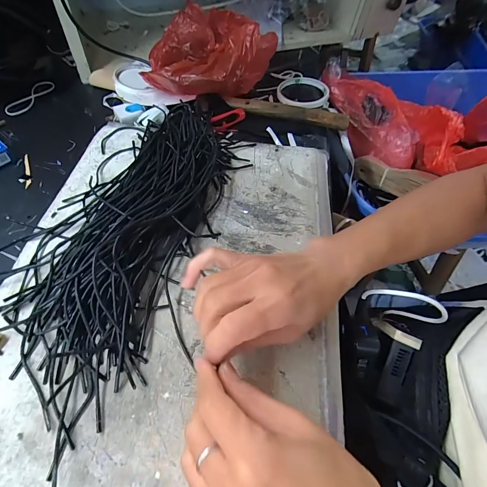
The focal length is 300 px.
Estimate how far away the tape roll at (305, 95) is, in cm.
51.9
